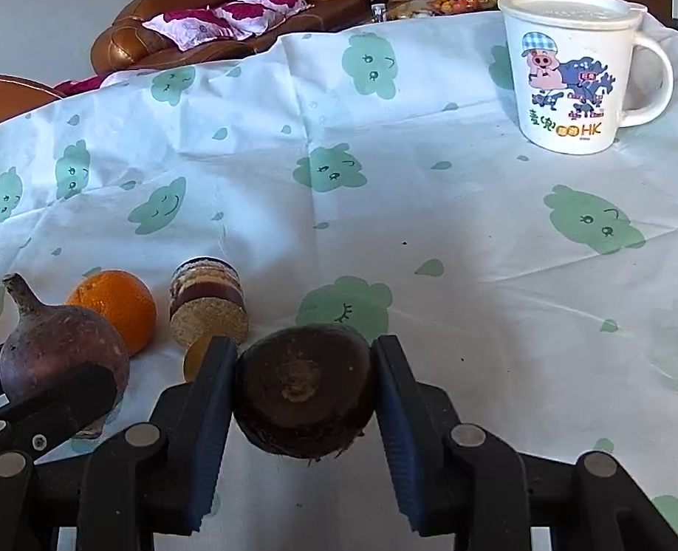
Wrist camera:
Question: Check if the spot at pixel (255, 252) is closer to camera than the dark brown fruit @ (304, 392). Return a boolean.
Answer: false

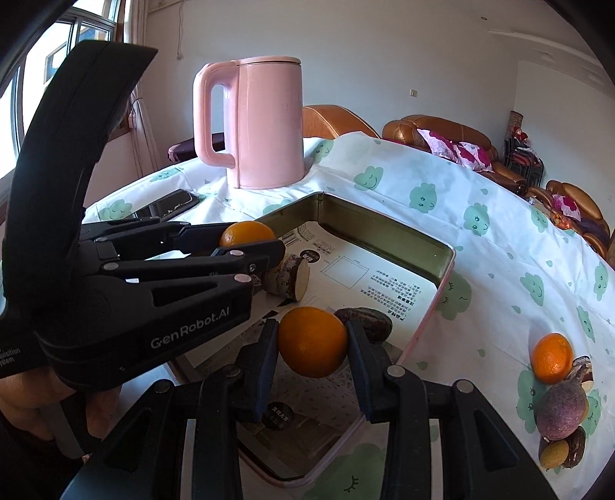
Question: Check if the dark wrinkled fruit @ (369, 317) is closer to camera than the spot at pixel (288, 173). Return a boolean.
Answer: true

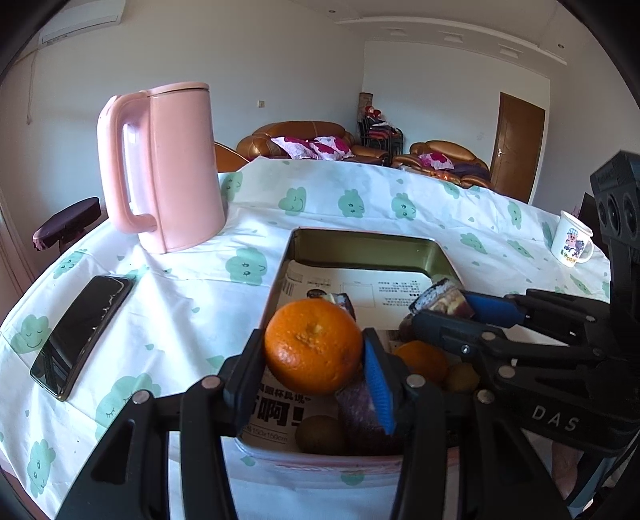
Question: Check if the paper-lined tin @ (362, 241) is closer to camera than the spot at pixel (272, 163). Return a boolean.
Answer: true

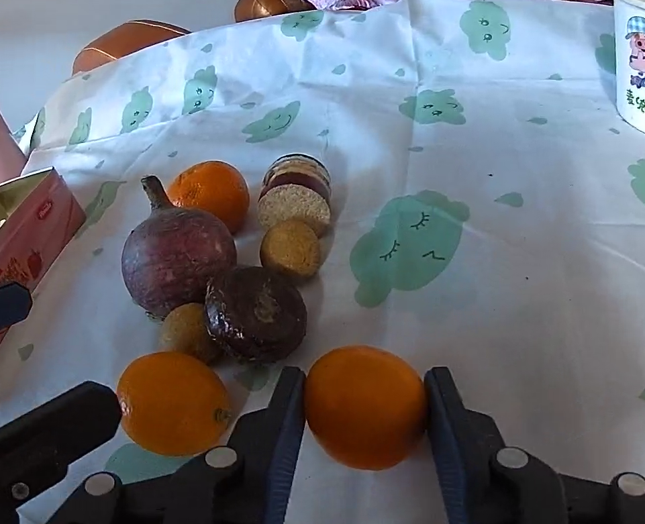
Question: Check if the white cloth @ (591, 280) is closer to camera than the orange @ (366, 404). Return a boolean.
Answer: false

